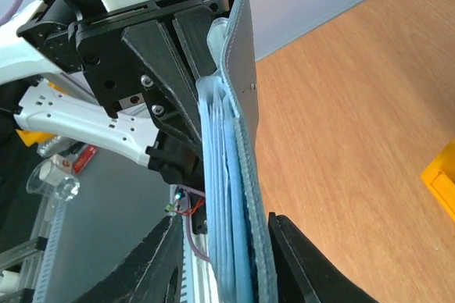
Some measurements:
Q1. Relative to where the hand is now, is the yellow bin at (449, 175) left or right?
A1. right

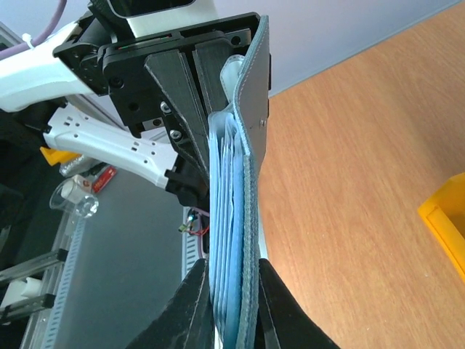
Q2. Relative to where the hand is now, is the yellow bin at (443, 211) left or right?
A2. right

